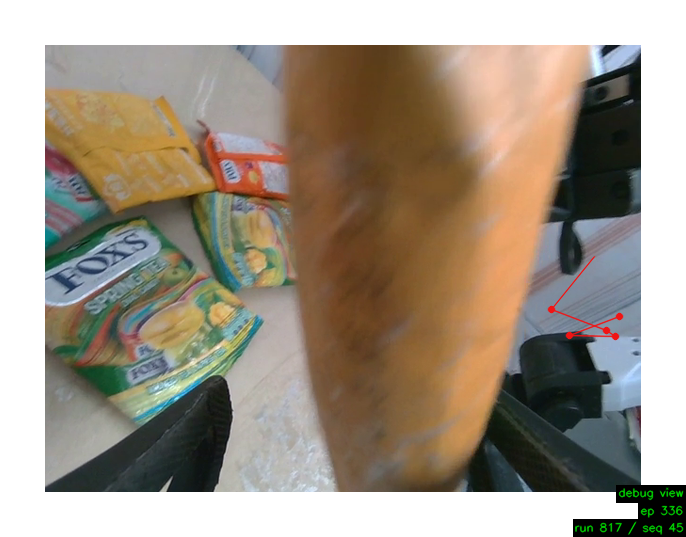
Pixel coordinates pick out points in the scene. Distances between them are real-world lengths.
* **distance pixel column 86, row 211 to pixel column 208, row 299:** 4.9 in
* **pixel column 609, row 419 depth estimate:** 26.0 in
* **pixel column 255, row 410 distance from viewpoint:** 12.2 in
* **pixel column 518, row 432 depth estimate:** 2.6 in
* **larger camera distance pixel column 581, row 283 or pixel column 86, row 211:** pixel column 581, row 283
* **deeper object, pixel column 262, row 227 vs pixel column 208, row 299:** pixel column 262, row 227
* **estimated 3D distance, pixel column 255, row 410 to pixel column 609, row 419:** 26.5 in
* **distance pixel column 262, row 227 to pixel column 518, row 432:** 14.3 in
